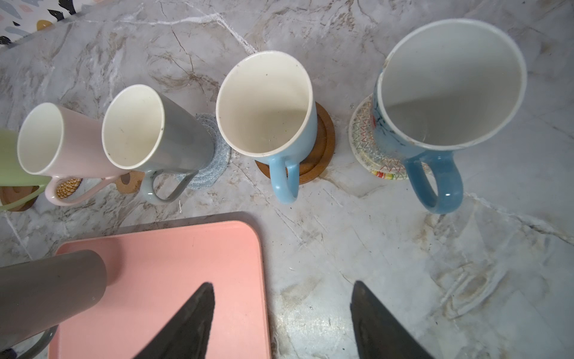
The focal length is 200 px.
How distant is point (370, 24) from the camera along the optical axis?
0.258 meters

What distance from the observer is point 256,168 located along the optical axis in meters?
0.278

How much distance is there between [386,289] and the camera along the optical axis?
0.220m

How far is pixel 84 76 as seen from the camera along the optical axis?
39.8 centimetres

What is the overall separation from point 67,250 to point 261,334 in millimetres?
363

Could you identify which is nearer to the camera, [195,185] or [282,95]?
[282,95]

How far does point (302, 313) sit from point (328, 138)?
0.198 m

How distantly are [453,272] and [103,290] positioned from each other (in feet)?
1.428

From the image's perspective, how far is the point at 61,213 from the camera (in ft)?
1.220

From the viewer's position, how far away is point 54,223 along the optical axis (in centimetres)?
37.3

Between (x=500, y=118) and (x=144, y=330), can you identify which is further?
(x=144, y=330)

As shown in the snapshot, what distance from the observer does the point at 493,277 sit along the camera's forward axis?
0.197 m

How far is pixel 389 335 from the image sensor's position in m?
0.064

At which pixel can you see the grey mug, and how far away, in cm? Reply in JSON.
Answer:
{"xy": [52, 289], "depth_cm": 22.6}

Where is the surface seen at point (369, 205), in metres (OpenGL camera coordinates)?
(0.101, -0.030, -0.234)

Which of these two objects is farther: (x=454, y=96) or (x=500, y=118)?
(x=454, y=96)

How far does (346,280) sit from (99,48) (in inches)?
22.84

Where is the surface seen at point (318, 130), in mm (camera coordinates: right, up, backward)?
(45, 55, -249)
